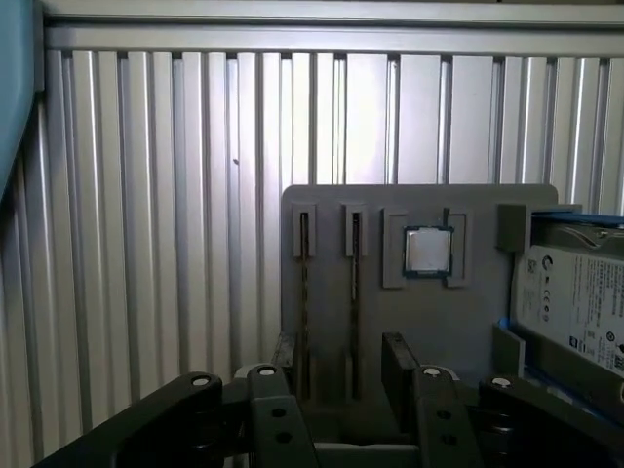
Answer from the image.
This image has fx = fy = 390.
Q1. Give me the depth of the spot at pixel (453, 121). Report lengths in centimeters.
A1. The spot at pixel (453, 121) sits about 28.6 centimeters away.

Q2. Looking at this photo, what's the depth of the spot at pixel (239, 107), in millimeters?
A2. Estimated at 283 millimeters.

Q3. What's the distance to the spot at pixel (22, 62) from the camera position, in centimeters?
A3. I'd estimate 24.7 centimeters.

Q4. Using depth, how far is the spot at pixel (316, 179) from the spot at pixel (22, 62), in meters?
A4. ~0.207 meters

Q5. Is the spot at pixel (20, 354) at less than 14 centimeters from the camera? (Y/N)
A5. N.

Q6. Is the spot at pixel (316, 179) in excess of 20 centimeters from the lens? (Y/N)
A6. Y.

